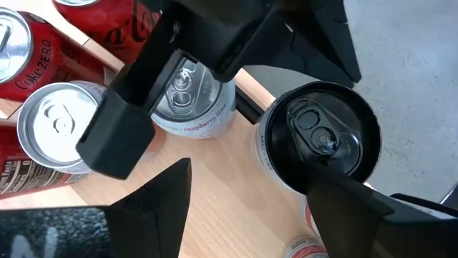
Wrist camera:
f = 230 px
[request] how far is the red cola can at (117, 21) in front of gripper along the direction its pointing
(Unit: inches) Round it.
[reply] About 4in.
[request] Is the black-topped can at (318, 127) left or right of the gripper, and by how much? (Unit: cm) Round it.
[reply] Right 3cm.
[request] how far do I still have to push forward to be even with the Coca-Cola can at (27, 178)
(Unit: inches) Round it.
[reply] About 2in.
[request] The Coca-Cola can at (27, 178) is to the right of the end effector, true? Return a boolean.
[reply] False
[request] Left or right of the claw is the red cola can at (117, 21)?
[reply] Left.
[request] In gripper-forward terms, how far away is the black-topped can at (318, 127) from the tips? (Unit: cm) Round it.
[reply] About 1cm.
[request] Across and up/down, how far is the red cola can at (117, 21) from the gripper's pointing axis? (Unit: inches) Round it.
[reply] Left 4in / up 3in.
